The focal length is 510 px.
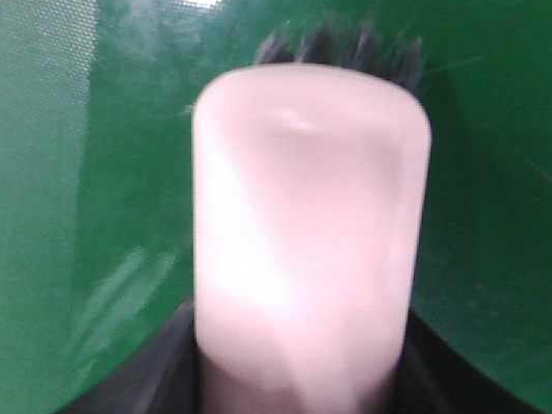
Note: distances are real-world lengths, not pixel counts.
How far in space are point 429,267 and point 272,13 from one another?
0.10m

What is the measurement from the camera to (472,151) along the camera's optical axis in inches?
6.10

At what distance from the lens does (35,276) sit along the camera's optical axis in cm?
18.7

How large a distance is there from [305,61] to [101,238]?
91mm

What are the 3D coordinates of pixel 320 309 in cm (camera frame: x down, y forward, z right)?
(1.9, 9.5, 0.8)

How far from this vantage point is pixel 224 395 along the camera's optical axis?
104 millimetres

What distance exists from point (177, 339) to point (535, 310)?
130 millimetres

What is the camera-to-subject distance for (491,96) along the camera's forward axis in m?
0.15

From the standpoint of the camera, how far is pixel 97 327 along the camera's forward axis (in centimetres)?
19.4

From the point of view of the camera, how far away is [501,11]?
0.14m

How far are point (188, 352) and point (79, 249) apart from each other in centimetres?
9.3

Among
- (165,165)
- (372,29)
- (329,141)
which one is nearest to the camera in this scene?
(329,141)

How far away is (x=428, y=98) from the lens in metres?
0.15

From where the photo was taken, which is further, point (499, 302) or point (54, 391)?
point (54, 391)

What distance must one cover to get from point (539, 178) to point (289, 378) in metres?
0.10

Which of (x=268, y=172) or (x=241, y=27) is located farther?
(x=241, y=27)

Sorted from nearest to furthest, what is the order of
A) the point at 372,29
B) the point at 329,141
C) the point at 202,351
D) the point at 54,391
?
the point at 329,141 → the point at 202,351 → the point at 372,29 → the point at 54,391

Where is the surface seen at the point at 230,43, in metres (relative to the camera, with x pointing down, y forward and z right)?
(-0.047, 0.147, -0.013)

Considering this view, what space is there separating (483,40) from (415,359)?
9.5 cm

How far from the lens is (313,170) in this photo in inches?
3.44

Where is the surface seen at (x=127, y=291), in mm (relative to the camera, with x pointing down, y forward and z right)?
(30, 186, -53)

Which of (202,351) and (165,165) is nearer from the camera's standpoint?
(202,351)

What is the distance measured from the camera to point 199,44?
0.15 m
